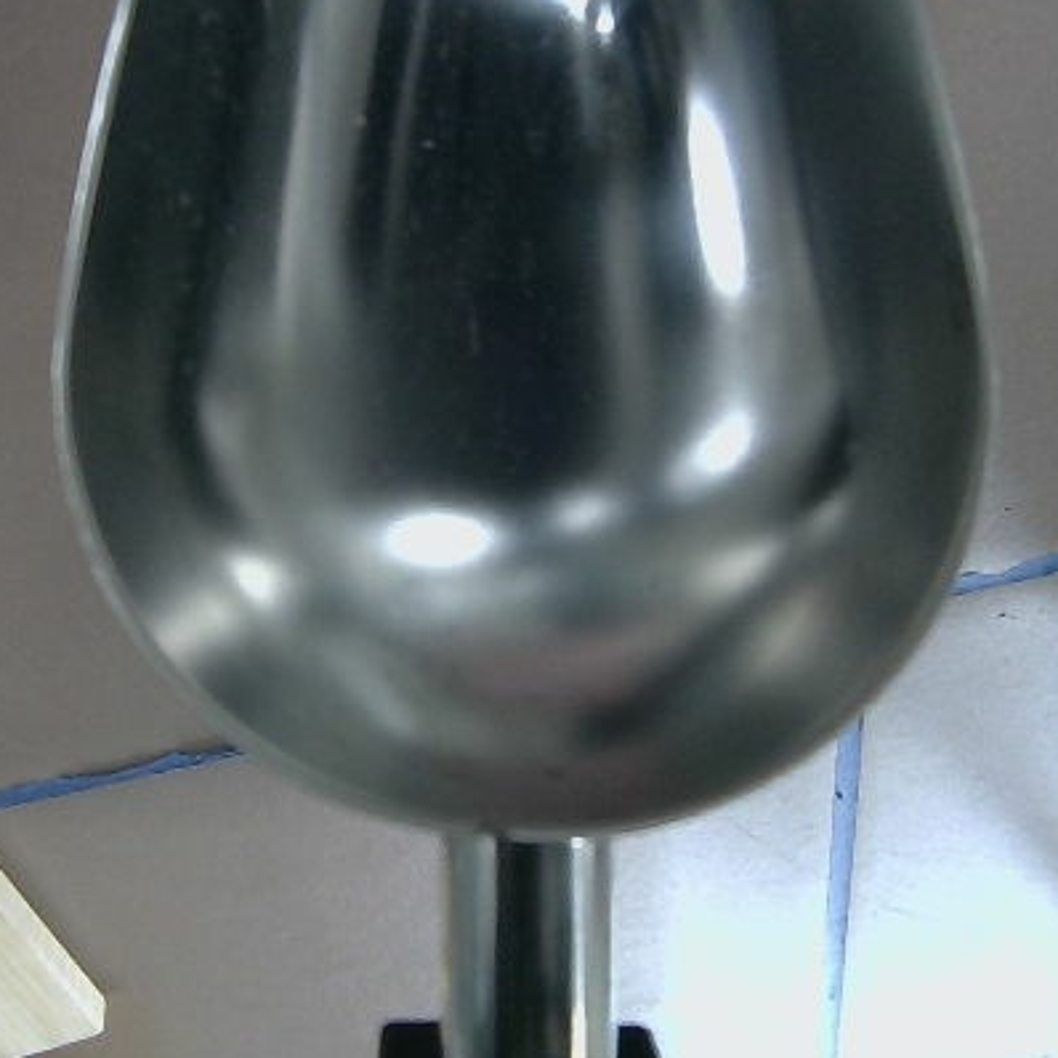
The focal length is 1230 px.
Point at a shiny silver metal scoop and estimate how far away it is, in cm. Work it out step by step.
Pixel: (525, 360)
Opposite edges: (65, 433), (976, 433)
Size in the image = 976 - 65 = 911 px
Physical size ≈ 10.9 cm
Depth = focal length · physical size / size in the image = 1230 · 10.9 / 911 = 14.7 cm
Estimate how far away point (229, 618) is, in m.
0.131
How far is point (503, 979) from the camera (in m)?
0.107
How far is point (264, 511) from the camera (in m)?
0.135
